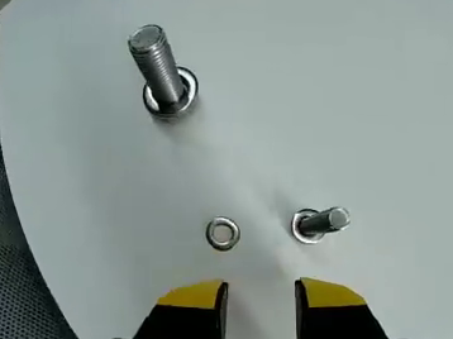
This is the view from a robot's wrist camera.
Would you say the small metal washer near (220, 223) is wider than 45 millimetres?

no

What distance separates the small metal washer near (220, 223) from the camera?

151 millimetres

